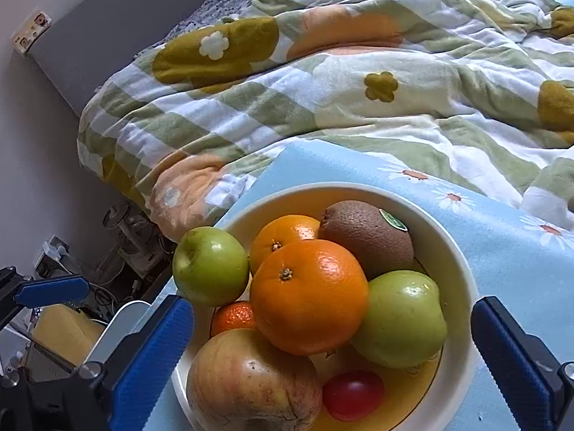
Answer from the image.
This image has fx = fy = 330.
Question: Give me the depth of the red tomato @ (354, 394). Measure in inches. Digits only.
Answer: 6.2

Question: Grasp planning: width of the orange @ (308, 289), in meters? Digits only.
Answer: 0.055

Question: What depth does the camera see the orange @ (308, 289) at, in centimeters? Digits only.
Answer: 13.8

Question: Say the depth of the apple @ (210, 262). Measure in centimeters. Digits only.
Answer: 18.6

